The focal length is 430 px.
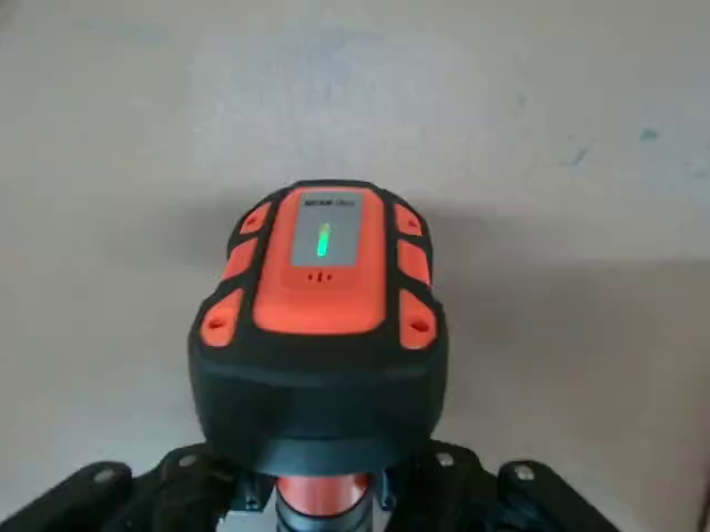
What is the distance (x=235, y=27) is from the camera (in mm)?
188

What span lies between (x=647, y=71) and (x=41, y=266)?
0.30m

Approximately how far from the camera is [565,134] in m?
0.20

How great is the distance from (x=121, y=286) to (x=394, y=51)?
0.17m

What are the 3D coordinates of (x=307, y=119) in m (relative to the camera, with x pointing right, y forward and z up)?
(-0.023, 0.196, 0.069)

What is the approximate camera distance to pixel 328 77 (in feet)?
0.63

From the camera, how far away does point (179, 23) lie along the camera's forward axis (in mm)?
188

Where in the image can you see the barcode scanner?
(322, 299)

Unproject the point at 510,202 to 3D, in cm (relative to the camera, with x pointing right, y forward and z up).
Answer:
(7.2, 20.3, 3.3)

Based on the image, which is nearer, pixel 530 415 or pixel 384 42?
pixel 384 42

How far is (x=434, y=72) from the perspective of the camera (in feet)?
0.63

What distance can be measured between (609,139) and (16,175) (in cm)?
28.0

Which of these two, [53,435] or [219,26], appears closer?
[219,26]

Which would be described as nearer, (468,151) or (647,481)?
(468,151)

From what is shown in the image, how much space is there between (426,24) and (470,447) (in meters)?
0.21

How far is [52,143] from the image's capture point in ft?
0.65

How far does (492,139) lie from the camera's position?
0.20 meters

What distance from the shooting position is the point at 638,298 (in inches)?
8.41
